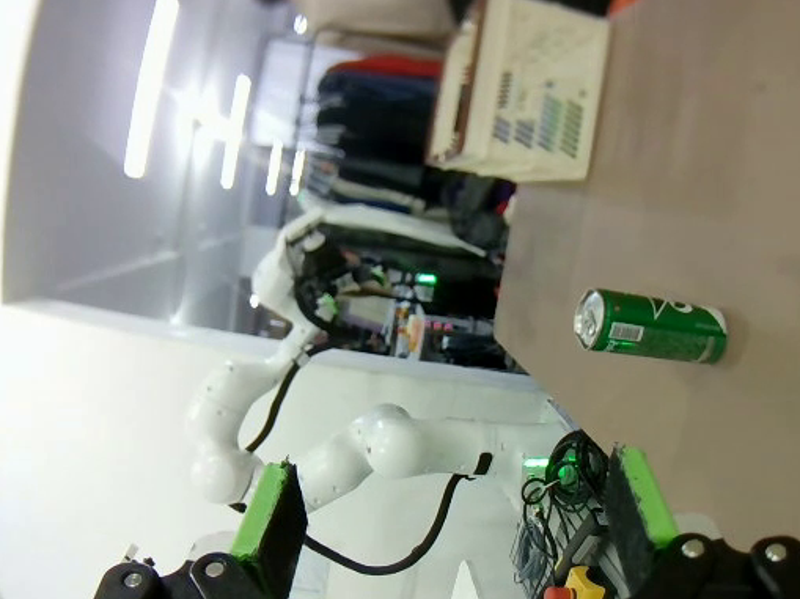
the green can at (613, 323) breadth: 4.8 cm
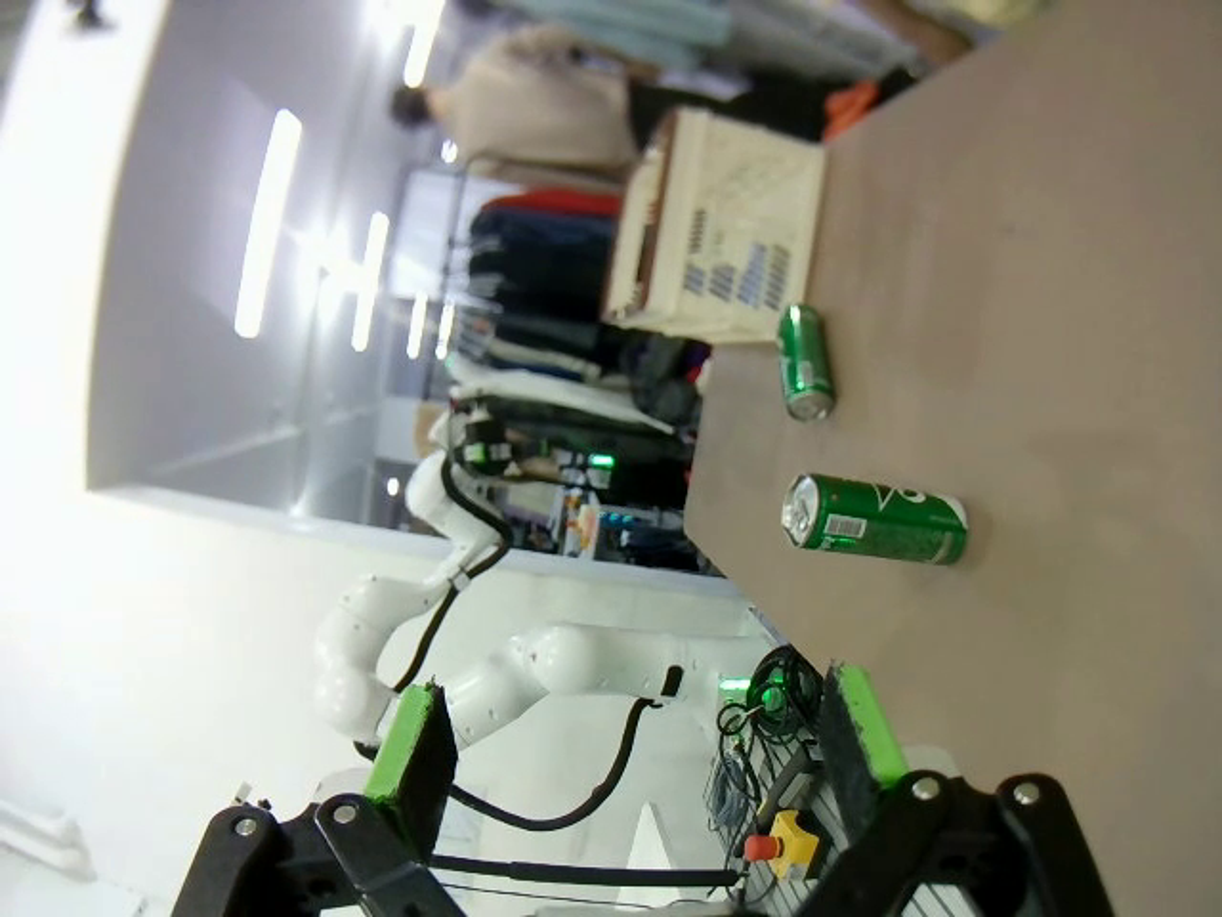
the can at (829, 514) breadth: 4.8 cm
